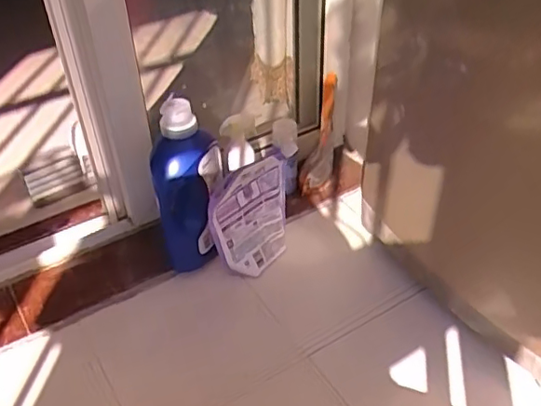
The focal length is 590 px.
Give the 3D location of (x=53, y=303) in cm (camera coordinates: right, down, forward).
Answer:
(-40.0, 18.5, 109.1)

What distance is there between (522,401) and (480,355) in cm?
10.0

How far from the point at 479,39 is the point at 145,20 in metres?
1.066

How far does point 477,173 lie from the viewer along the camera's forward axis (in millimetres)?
1268

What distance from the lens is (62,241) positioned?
3.777 ft

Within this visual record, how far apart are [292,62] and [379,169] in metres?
0.447

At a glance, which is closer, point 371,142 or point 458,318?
point 458,318

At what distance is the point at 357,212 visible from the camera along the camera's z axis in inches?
49.38

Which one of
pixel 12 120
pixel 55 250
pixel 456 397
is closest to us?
pixel 456 397

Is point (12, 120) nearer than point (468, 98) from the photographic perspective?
No

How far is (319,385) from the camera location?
3.160 ft

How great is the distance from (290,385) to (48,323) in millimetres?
455

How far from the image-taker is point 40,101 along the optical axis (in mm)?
1549

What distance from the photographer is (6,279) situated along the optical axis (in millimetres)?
1090

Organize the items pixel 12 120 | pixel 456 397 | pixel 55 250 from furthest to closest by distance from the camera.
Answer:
pixel 12 120
pixel 55 250
pixel 456 397

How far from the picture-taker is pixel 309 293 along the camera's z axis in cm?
110.9

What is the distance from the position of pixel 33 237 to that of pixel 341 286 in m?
0.630

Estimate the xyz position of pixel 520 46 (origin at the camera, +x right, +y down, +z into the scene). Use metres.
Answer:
(0.466, -0.293, 1.089)

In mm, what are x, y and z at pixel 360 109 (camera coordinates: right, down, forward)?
(206, -213, 1335)

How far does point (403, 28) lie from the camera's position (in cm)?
102.0

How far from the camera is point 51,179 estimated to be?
122.9 cm

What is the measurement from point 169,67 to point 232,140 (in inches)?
24.13
